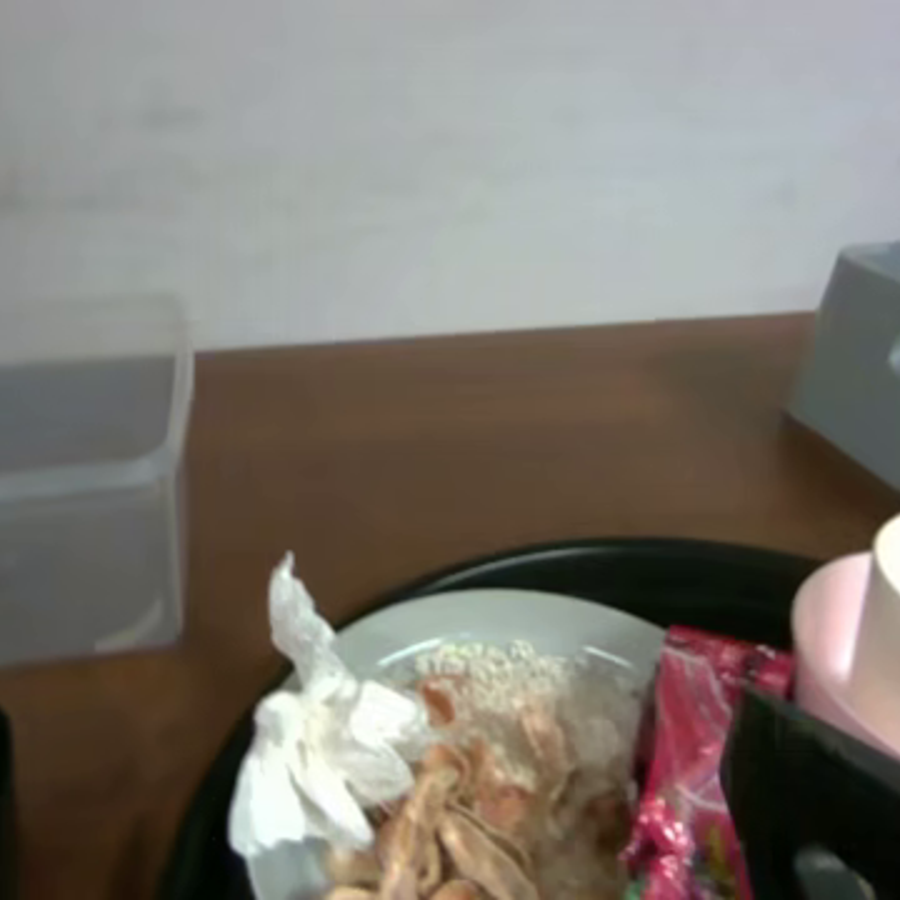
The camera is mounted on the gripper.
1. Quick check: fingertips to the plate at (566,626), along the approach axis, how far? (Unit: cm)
19.3 cm
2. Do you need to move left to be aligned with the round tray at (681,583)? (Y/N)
N
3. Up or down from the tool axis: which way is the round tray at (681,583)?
down
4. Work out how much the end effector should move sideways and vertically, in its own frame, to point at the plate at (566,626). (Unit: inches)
right by 3.7 in; down by 5.3 in
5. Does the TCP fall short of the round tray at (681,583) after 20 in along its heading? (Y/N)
N
